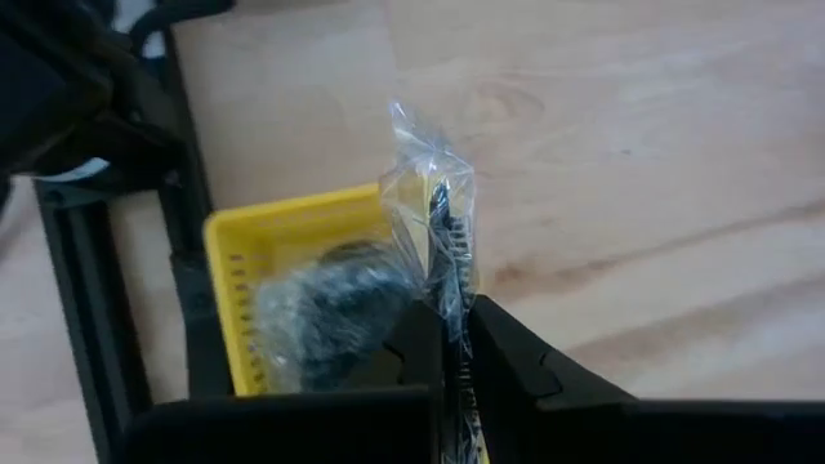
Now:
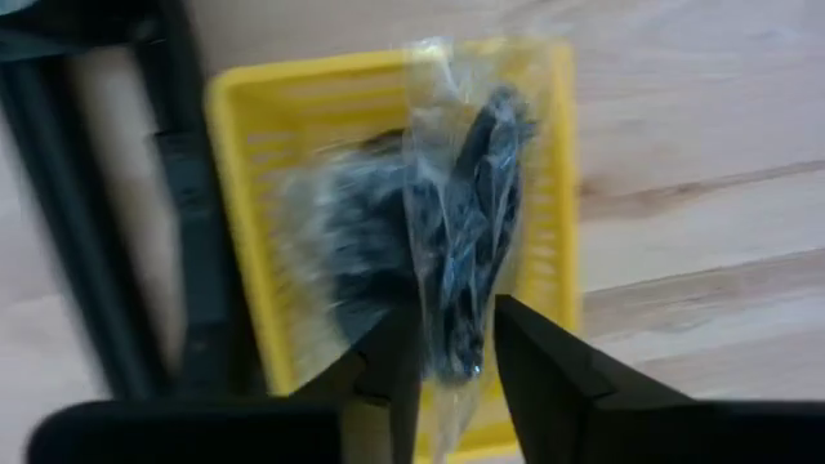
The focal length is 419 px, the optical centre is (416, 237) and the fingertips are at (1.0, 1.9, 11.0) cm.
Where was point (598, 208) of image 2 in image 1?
[532, 286]
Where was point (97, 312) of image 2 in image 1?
[109, 407]
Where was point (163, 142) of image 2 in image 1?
[176, 261]
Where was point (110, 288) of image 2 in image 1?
[123, 384]
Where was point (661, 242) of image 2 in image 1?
[585, 311]
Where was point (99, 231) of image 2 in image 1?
[119, 336]
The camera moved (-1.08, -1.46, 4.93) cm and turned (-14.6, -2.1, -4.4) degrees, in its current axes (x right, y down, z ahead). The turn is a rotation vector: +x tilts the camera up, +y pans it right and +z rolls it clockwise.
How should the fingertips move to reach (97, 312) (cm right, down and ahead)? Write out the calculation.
Same point in image 1: (109, 407)
Lens distortion: small
With the camera's turn undone = (109, 407) rotated by (14.6, 2.1, 4.4) degrees = (142, 269)
Disparity in x = 142 - 97 = 45 px
Pixels from centre = 142 - 416 = -274 px
Depth = (focal length · move right - pixels from centre · move ahead) / disparity = (419 · (-1.08) - (-274) · 4.93) / 45 = (-452.52 - (-1350.82)) / 45 = 898.3 / 45 = 20.0 cm
Right of the camera ≈ -15.5 cm
Down from the camera ≈ 3.6 cm
From the fingertips = (right, down, depth) - fingertips = (-15.5, 3.6, 20.0) - (1.0, 1.9, 11.0) = (-16.5, 1.7, 9.0) cm
Would the fingertips close on that exact spot? no
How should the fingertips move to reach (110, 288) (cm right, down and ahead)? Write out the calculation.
Same point in image 1: (123, 384)
Lens distortion: small
With the camera's turn undone = (123, 384) rotated by (14.6, 2.1, 4.4) degrees = (152, 249)
Disparity in x = 152 - 110 = 42 px
Pixels from centre = 152 - 416 = -264 px
Depth = (focal length · move right - pixels from centre · move ahead) / disparity = (419 · (-1.08) - (-264) · 4.93) / 42 = (-452.52 - (-1301.52)) / 42 = 849 / 42 = 20.2 cm
Right of the camera ≈ -14.9 cm
Down from the camera ≈ 2.5 cm
From the fingertips = (right, down, depth) - fingertips = (-14.9, 2.5, 20.2) - (1.0, 1.9, 11.0) = (-15.9, 0.6, 9.2) cm
Would the fingertips close on that exact spot? no
